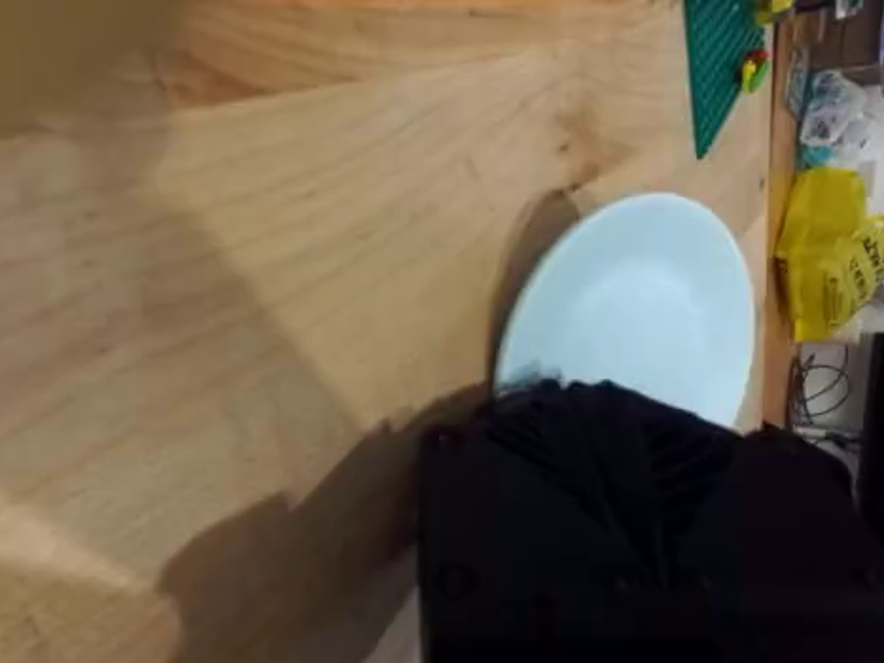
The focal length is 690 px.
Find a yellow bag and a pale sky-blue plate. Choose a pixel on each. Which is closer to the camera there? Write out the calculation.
Yellow bag: at (835, 252), depth ≈ 149.9 cm
Pale sky-blue plate: at (633, 309), depth ≈ 21.6 cm
Comparison: 21.6 < 149.9
Closer: pale sky-blue plate
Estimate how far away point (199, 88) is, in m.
0.110
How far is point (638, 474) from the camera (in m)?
0.137
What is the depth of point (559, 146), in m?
0.220
